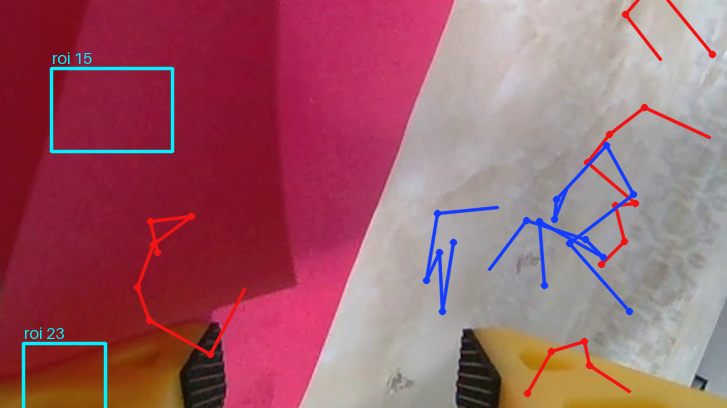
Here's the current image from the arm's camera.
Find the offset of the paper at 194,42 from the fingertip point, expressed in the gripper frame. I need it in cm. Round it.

left by 2 cm, up by 5 cm, forward by 0 cm

